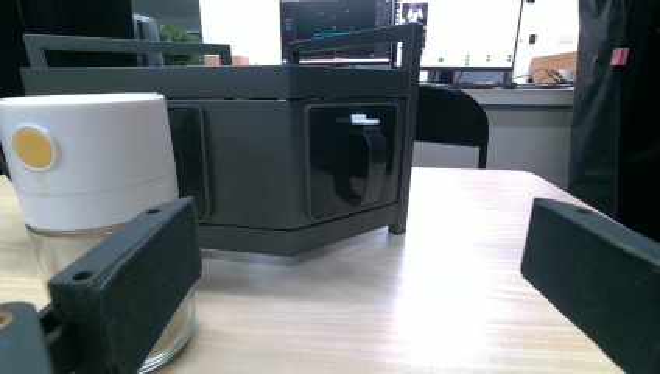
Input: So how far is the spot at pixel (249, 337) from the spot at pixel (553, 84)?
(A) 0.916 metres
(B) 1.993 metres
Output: (B) 1.993 metres
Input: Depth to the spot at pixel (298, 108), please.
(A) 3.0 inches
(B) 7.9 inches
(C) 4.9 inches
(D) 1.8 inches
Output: (B) 7.9 inches
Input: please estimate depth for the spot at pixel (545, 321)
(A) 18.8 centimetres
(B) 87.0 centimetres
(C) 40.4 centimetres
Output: (A) 18.8 centimetres
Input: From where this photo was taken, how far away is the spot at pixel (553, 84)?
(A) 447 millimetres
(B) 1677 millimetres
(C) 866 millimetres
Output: (B) 1677 millimetres
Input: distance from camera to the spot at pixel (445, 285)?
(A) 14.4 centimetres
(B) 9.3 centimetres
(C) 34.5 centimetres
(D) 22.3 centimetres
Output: (D) 22.3 centimetres
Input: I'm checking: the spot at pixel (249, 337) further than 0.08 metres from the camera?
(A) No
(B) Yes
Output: (B) Yes
